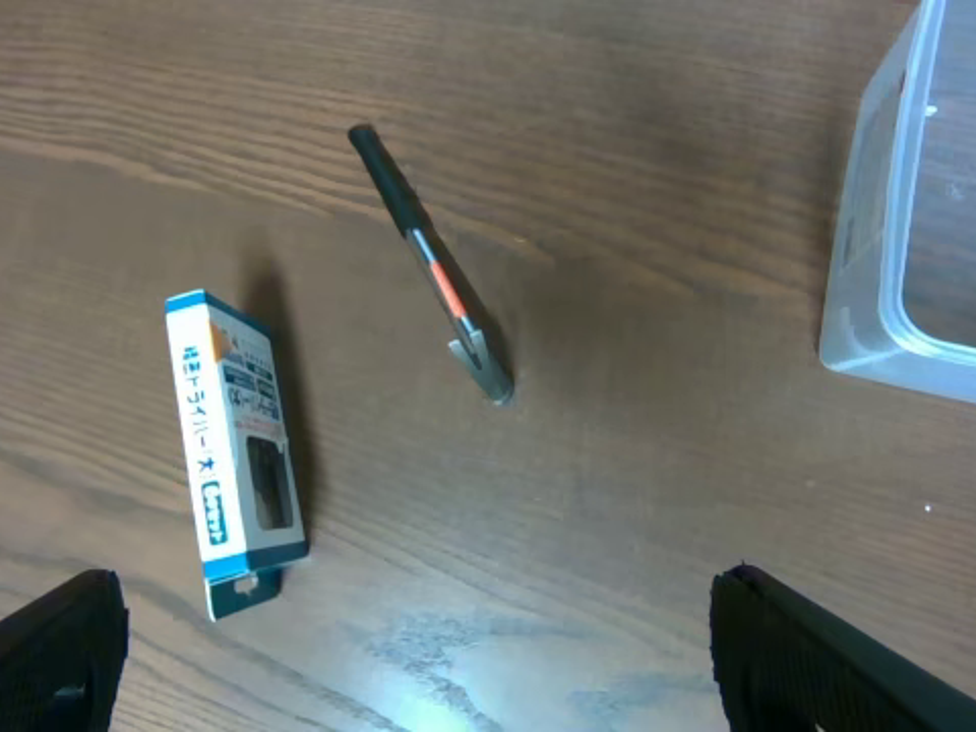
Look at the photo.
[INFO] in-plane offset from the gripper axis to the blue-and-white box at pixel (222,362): left: 10.0 cm, down: 6.2 cm
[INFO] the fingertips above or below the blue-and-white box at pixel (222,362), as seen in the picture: below
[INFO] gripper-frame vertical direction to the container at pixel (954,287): down
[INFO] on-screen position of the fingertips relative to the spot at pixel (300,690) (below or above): above
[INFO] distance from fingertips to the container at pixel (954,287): 36.3 cm
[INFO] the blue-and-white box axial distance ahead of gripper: 20.7 cm
